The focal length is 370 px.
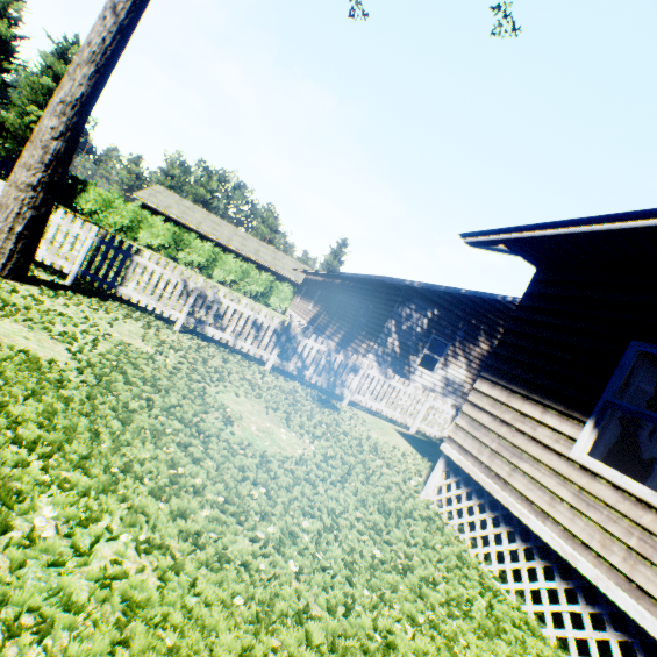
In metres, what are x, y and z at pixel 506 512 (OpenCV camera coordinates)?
(2.43, 2.51, 5.01)

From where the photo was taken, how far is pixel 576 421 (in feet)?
15.2

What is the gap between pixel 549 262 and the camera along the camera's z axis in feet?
19.2

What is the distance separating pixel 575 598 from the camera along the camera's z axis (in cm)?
534

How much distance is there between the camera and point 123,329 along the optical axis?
7315mm

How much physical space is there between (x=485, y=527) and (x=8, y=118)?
130ft

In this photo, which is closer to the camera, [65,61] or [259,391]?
[259,391]

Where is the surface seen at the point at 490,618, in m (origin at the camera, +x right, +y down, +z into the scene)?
(1.66, 2.97, 3.76)

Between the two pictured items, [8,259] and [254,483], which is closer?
[254,483]

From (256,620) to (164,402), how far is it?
3.04 m

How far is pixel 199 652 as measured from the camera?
6.97 feet

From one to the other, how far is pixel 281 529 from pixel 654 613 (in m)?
3.44

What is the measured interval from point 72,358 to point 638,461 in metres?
10.4

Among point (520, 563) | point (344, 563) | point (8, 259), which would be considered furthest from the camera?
point (8, 259)

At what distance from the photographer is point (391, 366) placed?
50.0ft

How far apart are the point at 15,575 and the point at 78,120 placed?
7.36 m

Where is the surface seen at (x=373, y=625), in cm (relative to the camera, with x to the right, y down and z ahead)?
(37, 238, 295)

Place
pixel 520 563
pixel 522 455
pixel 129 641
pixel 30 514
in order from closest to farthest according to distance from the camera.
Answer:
pixel 129 641, pixel 30 514, pixel 520 563, pixel 522 455

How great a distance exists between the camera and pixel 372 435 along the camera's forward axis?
896 cm

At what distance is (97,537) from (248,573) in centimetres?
109

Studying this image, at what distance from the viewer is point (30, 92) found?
29619 mm

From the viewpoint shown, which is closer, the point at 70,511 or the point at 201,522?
the point at 70,511

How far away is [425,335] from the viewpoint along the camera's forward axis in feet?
50.5
